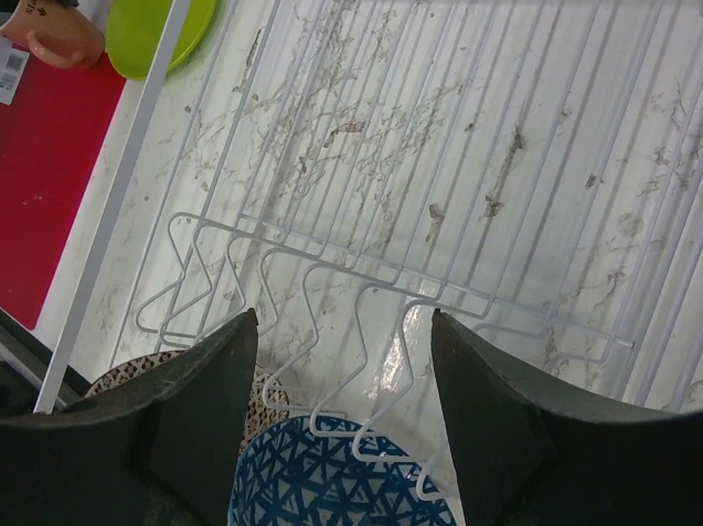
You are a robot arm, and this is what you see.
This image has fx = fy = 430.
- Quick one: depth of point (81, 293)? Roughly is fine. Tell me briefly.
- 0.26m from the camera.
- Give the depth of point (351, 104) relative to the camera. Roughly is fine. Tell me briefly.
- 0.33m or so.
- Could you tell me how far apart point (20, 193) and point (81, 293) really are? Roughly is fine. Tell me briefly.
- Roughly 0.35m in a straight line.
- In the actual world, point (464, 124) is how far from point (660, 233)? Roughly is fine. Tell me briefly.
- Best guess: 0.13m.
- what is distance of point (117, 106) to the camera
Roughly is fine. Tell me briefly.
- It's roughly 0.45m from the lens.
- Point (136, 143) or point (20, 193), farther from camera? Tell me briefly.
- Point (20, 193) lies farther out.
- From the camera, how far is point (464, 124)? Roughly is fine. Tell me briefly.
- 0.29m, roughly.
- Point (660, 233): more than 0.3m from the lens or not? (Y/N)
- N
